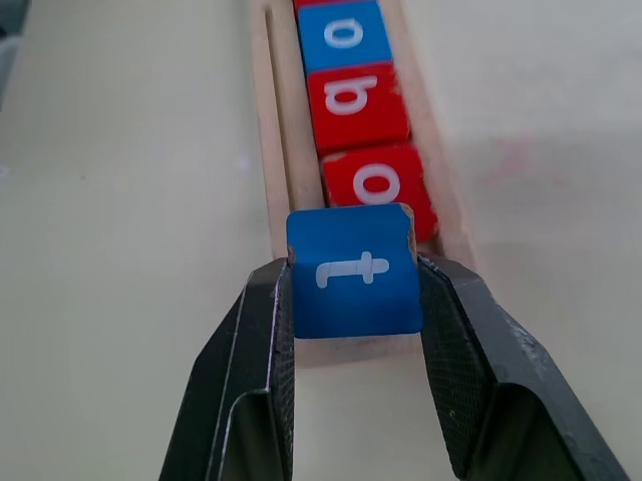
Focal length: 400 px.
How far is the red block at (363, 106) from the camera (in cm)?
13.0
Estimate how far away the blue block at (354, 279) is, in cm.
9.8
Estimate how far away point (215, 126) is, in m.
0.139
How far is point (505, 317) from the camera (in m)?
0.066
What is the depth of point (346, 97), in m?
0.132
